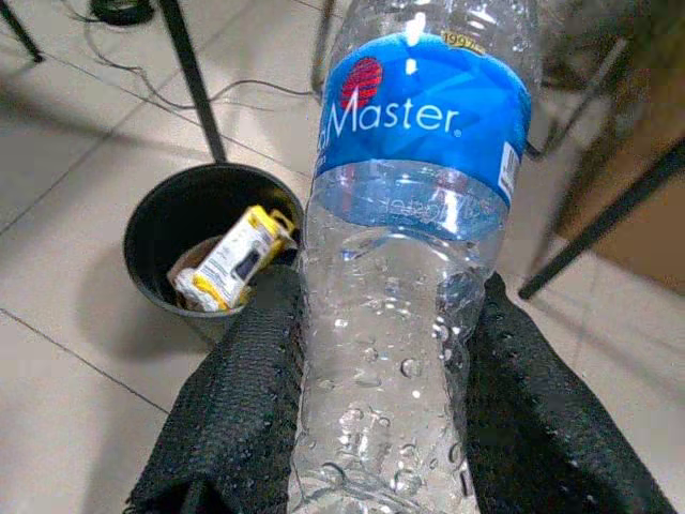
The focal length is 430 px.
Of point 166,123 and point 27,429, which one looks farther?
point 166,123

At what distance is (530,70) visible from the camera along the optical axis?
0.093 metres

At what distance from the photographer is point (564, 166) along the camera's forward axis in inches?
39.82

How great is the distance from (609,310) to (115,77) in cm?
124.5

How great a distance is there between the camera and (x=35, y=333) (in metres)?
0.800

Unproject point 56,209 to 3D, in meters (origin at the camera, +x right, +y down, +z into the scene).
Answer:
(-0.590, -0.090, 0.909)

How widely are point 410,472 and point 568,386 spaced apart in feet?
0.116

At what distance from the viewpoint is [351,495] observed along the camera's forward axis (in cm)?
8.1

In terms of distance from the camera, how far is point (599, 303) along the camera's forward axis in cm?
86.9

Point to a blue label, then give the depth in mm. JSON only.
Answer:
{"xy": [423, 123], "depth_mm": 79}

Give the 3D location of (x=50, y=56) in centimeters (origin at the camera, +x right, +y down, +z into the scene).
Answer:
(-72.2, -49.4, 109.5)

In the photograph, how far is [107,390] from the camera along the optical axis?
2.495 ft

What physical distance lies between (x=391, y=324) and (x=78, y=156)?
3.557 ft

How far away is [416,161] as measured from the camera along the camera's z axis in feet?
0.260

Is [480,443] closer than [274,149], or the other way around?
[480,443]

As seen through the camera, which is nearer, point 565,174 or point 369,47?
point 369,47

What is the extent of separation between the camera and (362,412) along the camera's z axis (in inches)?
3.24

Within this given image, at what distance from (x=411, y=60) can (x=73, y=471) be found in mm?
854
